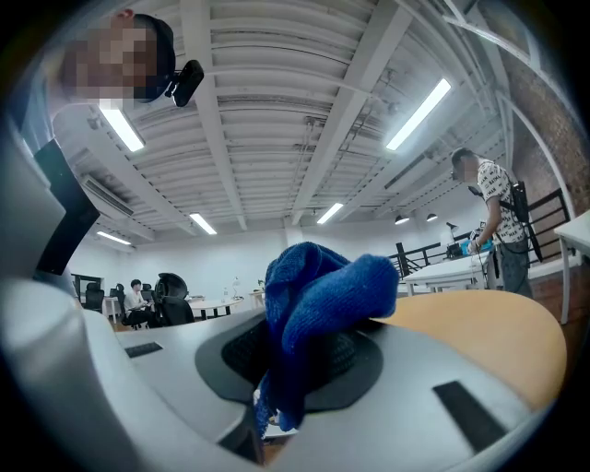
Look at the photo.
Distance between the spot at (243,160) and the spot at (413,242) please
I need it in feet. Number only.
18.6

What distance separates the spot at (241,133) from the camera in feet? Number only.
5.3

What's the difference between how far the spot at (413,242) is and how far the spot at (243,160) is from the camera in feet? Number only.
6.5

how far is it the spot at (241,133) to the spot at (222,258)
I need it in feet. Number only.
10.7

Which of these is closer to the viewer: the spot at (249,141) or the spot at (222,258)?
spot at (249,141)

